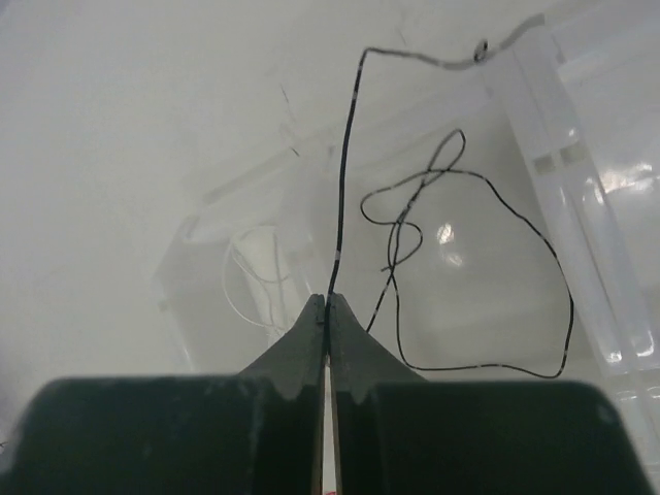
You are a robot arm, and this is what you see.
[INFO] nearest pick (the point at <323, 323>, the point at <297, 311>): point at <323, 323>
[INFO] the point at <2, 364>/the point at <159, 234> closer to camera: point at <159, 234>
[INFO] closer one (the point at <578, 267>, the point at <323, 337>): point at <323, 337>
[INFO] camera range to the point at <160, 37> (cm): 32.5
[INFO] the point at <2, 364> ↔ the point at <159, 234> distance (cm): 40.6
